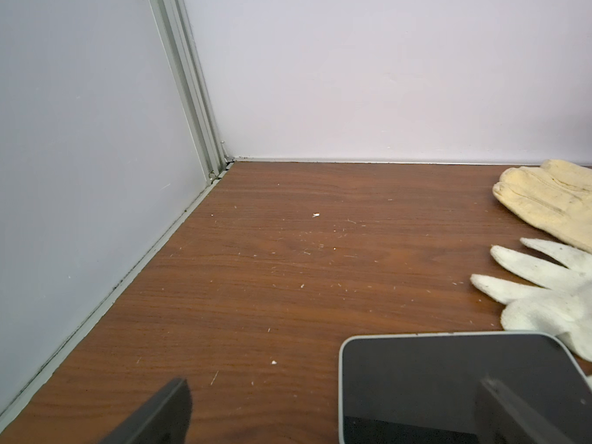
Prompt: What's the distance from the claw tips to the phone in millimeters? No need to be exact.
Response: 125 millimeters

